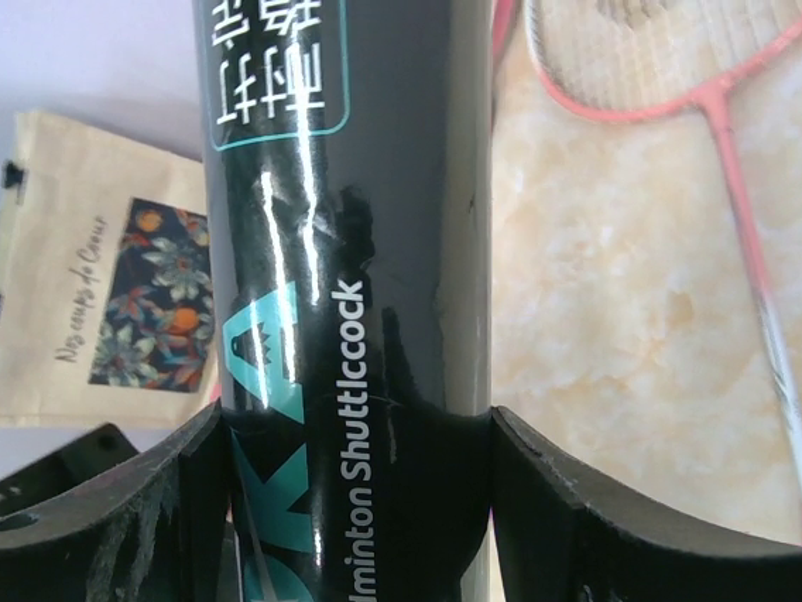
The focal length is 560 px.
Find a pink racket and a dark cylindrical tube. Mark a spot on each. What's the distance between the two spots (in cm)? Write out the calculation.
Pink racket: pixel (616, 60), depth ≈ 33.9 cm
Dark cylindrical tube: pixel (346, 106), depth ≈ 9.7 cm
Offset in the image plane ≈ 20.3 cm
Depth offset = 33.9 − 9.7 = 24.2 cm
Total distance = √(offset in the image plane² + depth offset²) = √(20.3² + 24.2²) = 31.6 cm
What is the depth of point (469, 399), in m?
0.115
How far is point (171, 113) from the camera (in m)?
0.663
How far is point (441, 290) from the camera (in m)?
0.107
